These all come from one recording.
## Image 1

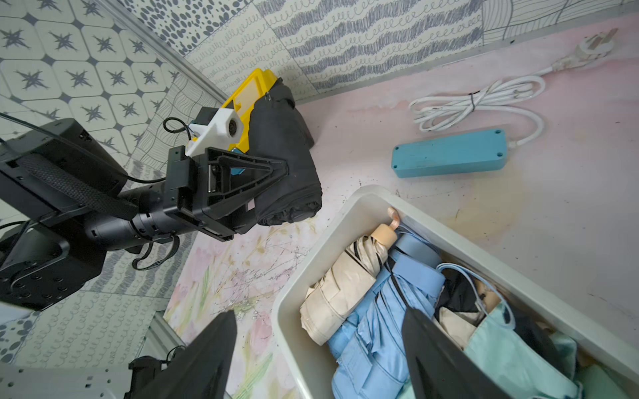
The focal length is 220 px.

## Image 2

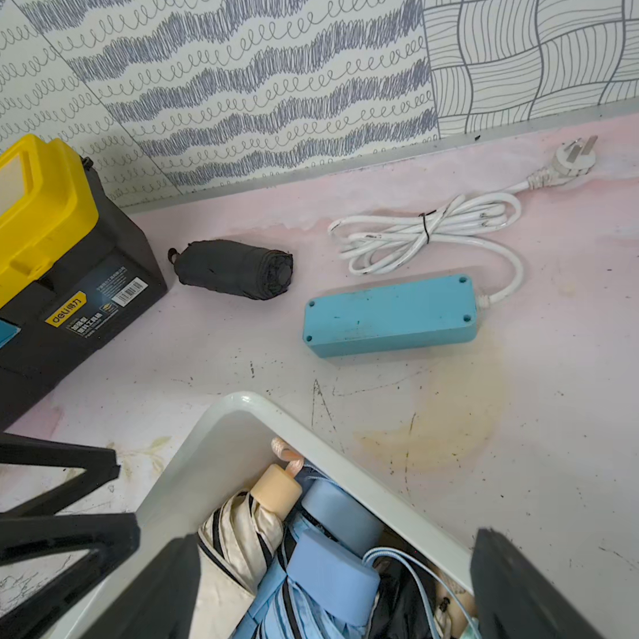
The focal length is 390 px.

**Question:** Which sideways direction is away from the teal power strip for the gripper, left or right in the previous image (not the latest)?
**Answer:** left

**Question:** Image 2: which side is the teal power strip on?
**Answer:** right

